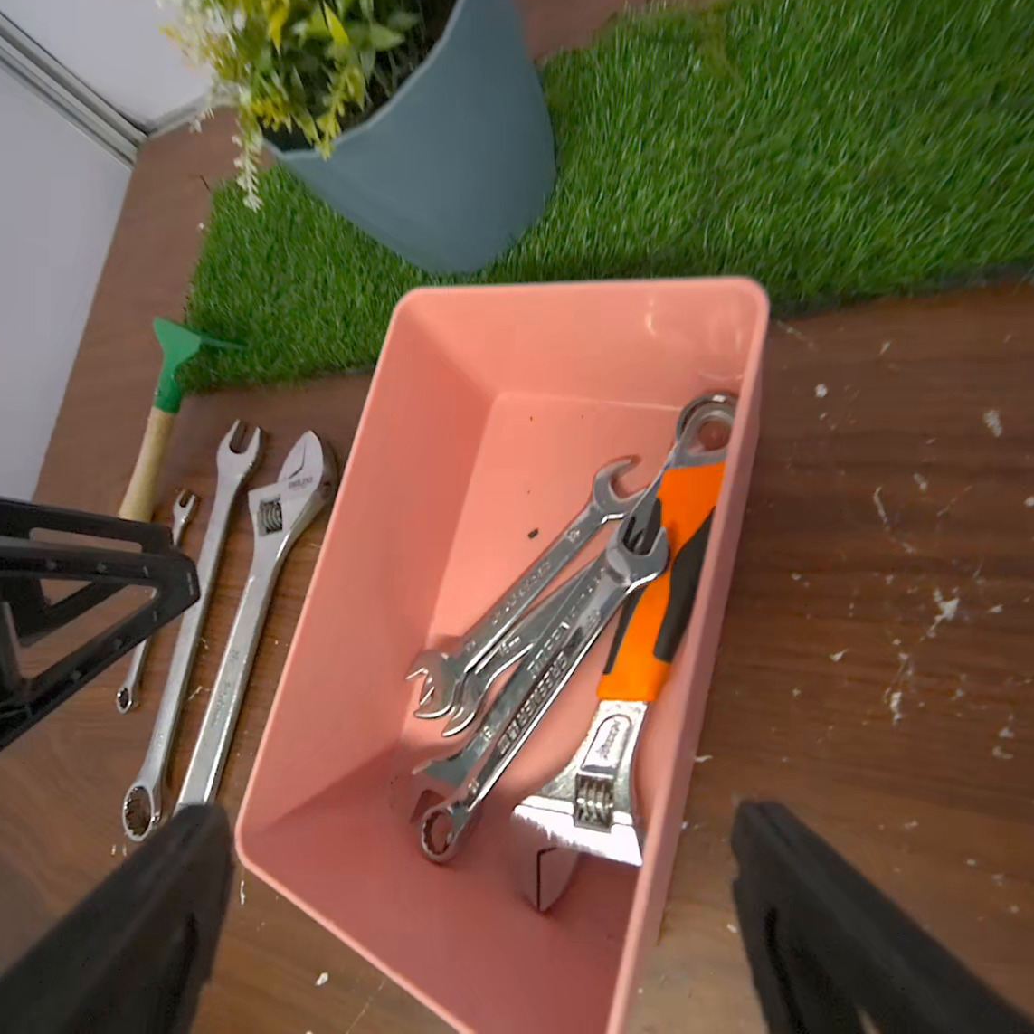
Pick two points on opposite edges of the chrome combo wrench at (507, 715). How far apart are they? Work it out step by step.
True size ≈ 16.9 cm
Edges: (421, 833), (655, 516)
Size in the image = √((655 - 421)² + (833 - 516)²) = 394 px
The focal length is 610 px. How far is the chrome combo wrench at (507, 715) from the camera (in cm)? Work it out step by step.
Distance from the camera = focal length × true size / size in the image = 610 × 16.9 / 394 = 26.2 cm
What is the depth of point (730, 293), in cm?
20.7
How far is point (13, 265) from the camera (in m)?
0.608
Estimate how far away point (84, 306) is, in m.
0.656
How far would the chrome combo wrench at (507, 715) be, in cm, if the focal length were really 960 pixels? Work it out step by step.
Distance from the camera = focal length × true size / size in the image = 960 × 16.9 / 394 = 41.2 cm
